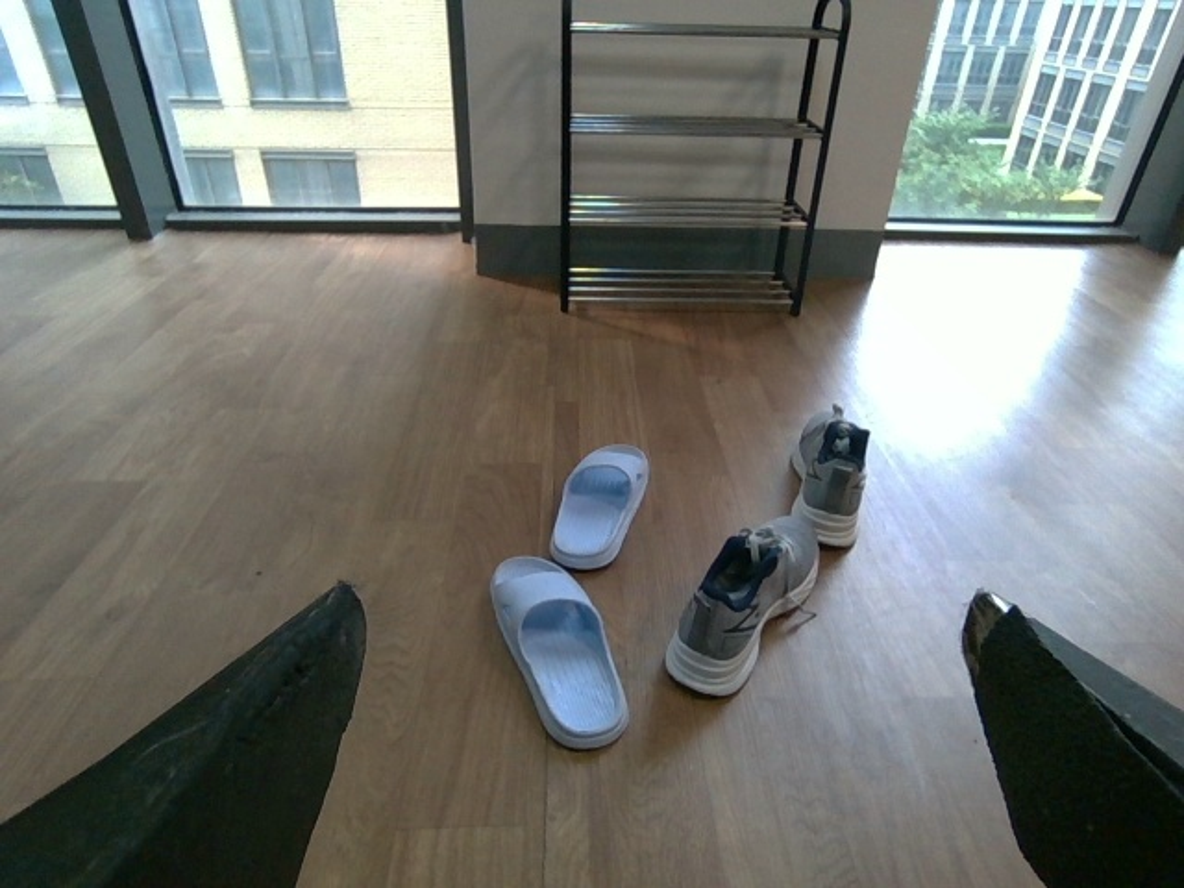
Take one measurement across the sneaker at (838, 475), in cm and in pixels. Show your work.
Actual size: about 8.2 cm
Endpoints: (798, 472), (865, 478)
Size in pixels = sqrt((865 - 798)^2 + (478 - 472)^2) = 67 px
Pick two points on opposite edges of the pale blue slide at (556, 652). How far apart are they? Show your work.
Actual size: about 9.1 cm
Endpoints: (520, 669), (604, 630)
Size in pixels = sqrt((604 - 520)^2 + (669 - 630)^2) = 93 px
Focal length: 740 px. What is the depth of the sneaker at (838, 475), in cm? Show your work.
Depth = focal length * actual size / size in pixels = 740 * 8.2 / 67 = 90.6 cm
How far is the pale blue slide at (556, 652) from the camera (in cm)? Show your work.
Depth = focal length * actual size / size in pixels = 740 * 9.1 / 93 = 72.4 cm
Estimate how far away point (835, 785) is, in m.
0.636
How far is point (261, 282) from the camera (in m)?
1.672
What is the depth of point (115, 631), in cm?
76.3
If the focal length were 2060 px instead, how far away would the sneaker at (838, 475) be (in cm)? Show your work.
Depth = focal length * actual size / size in pixels = 2060 * 8.2 / 67 = 252.1 cm
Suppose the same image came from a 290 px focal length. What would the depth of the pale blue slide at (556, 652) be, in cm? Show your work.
Depth = focal length * actual size / size in pixels = 290 * 9.1 / 93 = 28.4 cm
